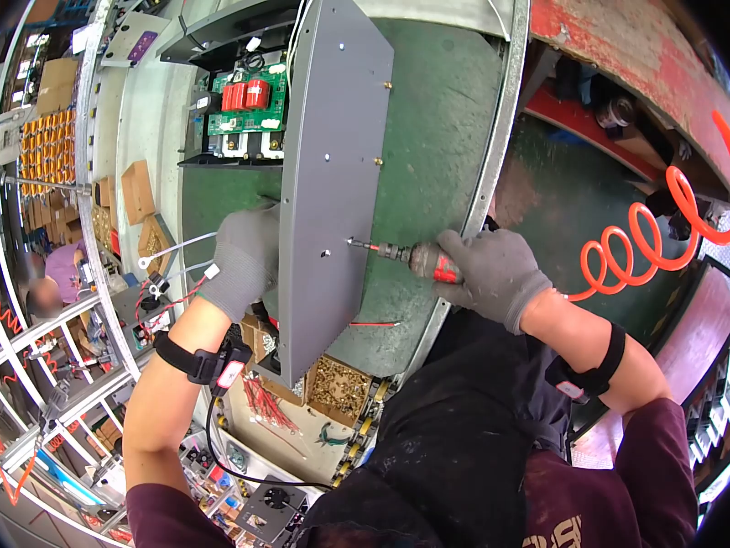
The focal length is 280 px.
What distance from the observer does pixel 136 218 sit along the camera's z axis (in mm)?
642

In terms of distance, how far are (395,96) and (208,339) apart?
37.6 cm

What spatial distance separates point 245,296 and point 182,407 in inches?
5.39

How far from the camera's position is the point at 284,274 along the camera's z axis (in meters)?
0.240

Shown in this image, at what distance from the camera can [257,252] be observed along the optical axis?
25.7cm

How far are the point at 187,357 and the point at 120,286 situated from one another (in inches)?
36.53

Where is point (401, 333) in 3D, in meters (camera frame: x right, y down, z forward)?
(0.061, 0.097, 0.454)

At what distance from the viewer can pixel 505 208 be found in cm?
102.6

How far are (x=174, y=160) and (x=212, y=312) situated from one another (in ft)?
1.793

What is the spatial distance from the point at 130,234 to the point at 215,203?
23.62 inches

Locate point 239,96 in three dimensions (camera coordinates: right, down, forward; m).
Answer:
(-0.117, -0.171, 0.208)

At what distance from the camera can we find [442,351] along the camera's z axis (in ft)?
1.699

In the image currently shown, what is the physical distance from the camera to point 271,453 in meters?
1.032

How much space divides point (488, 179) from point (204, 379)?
40.6 cm

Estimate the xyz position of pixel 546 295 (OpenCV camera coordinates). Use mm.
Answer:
(178, 20, 233)

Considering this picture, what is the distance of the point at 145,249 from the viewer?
2.234ft

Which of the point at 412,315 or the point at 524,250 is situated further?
the point at 412,315

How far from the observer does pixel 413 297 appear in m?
0.425

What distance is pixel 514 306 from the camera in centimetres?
23.8
